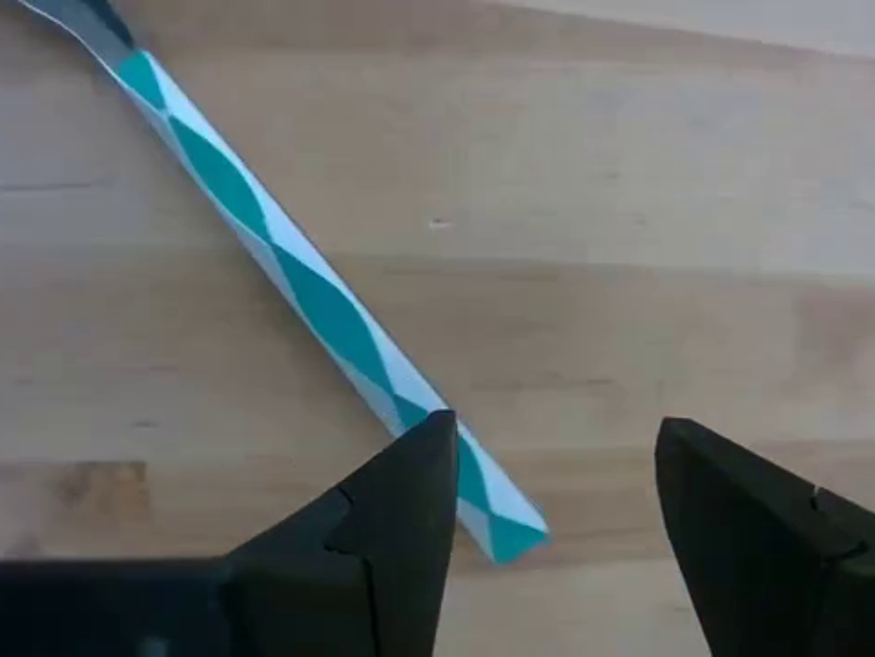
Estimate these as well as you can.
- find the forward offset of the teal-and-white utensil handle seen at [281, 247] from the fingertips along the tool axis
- 1.1 centimeters
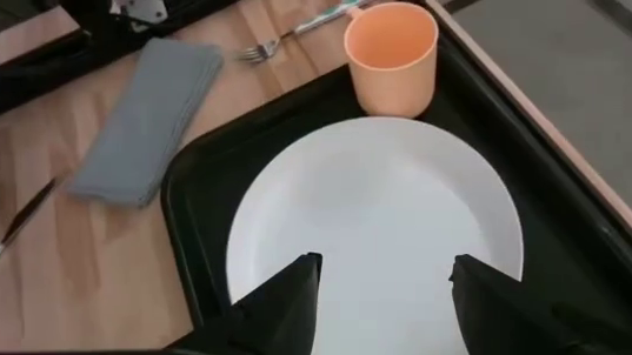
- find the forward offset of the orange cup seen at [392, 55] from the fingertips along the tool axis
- 33.1 centimeters
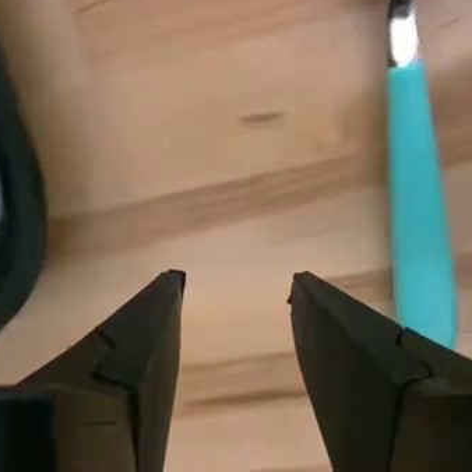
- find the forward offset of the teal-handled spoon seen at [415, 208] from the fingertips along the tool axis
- 3.7 centimeters
